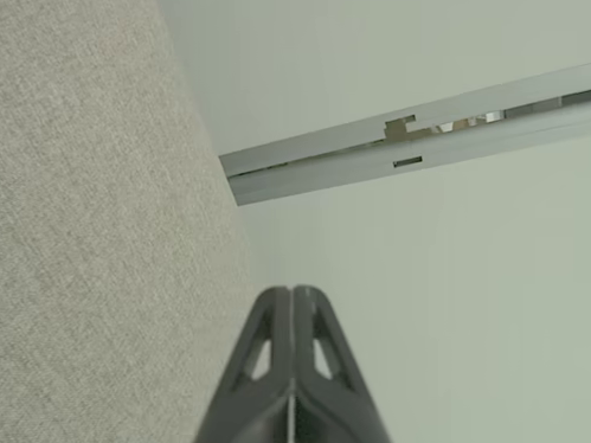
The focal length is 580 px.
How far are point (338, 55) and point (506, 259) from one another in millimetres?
353

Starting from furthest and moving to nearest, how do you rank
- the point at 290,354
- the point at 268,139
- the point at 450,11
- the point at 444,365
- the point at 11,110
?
1. the point at 444,365
2. the point at 268,139
3. the point at 450,11
4. the point at 11,110
5. the point at 290,354

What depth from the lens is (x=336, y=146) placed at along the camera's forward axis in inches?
28.56

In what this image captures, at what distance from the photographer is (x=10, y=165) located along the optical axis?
8.03 inches

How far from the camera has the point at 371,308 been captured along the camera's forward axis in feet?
2.759

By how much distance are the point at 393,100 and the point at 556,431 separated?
0.626 metres

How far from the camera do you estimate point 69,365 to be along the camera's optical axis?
0.686 feet

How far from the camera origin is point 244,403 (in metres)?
0.072

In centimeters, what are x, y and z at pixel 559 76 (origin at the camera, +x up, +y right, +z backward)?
(16.0, 29.3, -65.6)

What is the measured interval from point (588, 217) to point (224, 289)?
559mm

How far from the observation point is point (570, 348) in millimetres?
840

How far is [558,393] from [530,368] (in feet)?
0.242

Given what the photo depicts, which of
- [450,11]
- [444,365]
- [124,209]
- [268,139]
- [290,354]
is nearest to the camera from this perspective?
[290,354]

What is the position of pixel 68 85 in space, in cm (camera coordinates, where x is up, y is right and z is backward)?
(5.8, -9.6, -24.9)

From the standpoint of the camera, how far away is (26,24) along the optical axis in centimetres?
23.1

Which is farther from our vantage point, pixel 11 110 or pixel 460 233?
pixel 460 233

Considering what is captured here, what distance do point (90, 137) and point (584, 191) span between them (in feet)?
2.112

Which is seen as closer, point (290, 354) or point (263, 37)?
point (290, 354)

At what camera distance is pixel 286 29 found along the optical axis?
0.656 meters

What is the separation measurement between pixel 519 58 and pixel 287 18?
0.839 feet

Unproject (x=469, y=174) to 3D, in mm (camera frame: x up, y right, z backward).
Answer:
(58, 218, -726)

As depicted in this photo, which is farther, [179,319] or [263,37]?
[263,37]

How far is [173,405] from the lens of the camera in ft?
0.889
